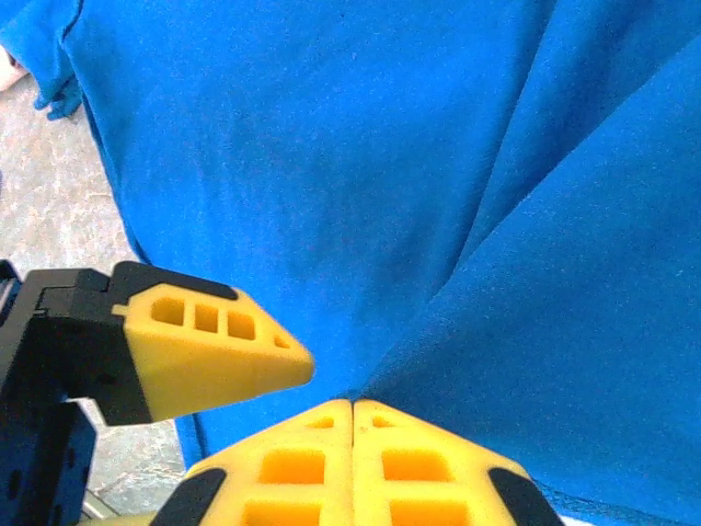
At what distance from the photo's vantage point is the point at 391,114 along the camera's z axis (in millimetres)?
190

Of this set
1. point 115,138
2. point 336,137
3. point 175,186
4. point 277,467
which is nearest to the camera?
point 277,467

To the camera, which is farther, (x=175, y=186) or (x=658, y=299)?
(x=175, y=186)

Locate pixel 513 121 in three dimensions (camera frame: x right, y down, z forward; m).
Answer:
(0.055, -0.048, 0.147)

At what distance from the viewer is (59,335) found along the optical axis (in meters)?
0.114

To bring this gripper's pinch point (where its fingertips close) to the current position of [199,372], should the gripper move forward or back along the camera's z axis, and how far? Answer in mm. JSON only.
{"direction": "forward", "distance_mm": 37}

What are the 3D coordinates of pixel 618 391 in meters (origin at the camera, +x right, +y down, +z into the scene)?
(0.083, 0.042, 0.134)

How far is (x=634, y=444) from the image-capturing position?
0.430 ft

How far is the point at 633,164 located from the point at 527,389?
0.253 ft

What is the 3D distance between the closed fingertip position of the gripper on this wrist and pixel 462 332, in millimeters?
57

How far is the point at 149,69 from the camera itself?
299 mm

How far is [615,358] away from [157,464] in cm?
33.9

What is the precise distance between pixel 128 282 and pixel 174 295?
14mm

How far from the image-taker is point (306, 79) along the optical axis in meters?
0.218

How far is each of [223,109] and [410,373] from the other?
19.9 centimetres

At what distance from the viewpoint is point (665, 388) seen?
127 mm

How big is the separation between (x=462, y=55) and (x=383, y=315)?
0.115 metres

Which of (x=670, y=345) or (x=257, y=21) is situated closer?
(x=670, y=345)

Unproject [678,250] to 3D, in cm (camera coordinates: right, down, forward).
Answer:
(9.4, -0.3, 12.3)

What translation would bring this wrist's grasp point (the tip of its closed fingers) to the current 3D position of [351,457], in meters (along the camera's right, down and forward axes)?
(-0.001, -0.004, -0.027)

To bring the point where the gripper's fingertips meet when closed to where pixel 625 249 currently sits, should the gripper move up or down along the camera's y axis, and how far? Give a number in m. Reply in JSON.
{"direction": "up", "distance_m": 0.038}

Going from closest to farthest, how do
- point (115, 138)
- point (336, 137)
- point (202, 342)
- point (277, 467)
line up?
point (277, 467)
point (202, 342)
point (336, 137)
point (115, 138)

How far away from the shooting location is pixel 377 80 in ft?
0.634

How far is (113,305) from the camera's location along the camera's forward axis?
120mm

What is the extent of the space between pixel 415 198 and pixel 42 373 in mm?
143

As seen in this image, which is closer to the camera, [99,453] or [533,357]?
[533,357]

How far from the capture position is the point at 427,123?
18.0 cm
